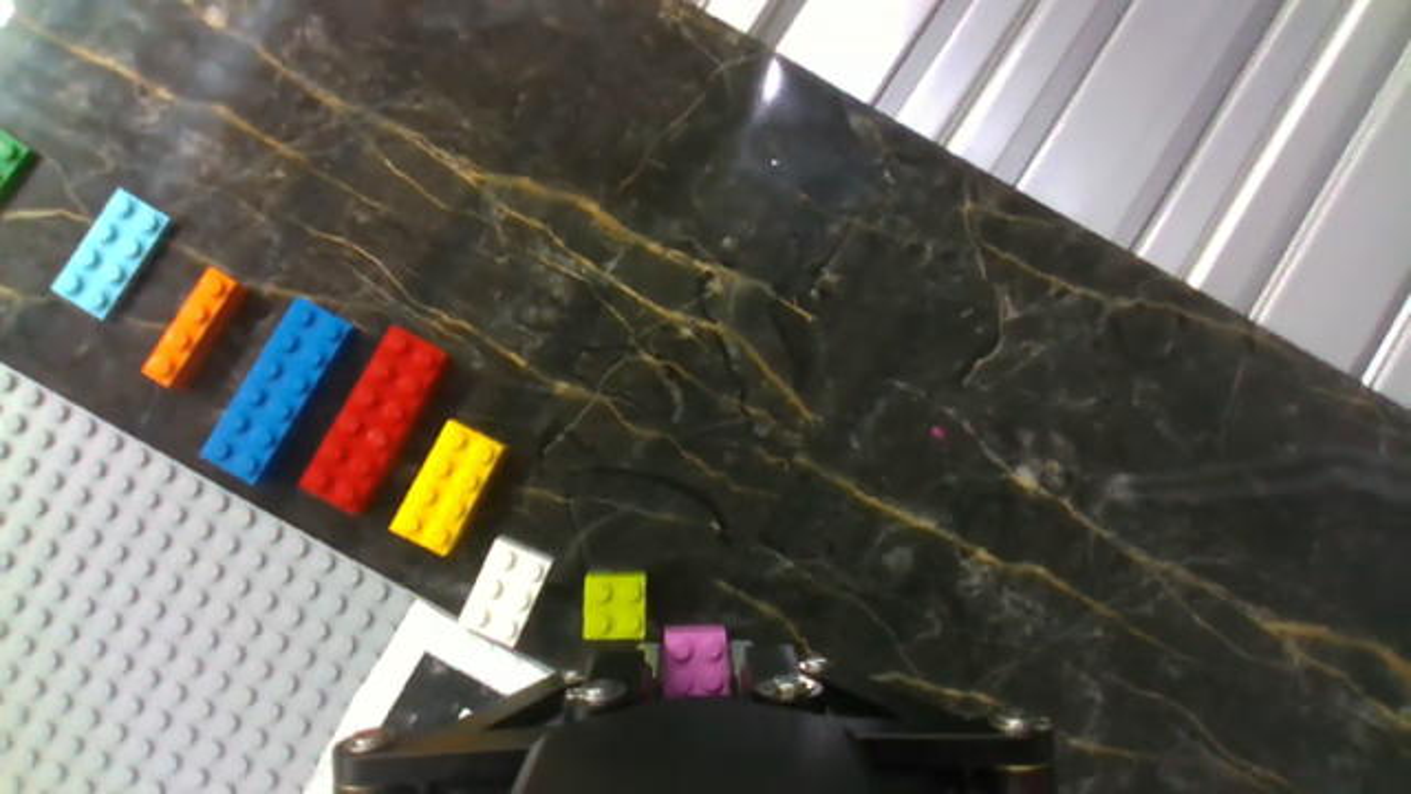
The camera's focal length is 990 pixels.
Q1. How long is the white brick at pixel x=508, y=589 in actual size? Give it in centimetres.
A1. 2.5 centimetres

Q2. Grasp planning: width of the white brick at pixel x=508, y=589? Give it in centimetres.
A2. 1.7 centimetres

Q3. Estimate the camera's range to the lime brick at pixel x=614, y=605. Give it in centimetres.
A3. 26.3 centimetres

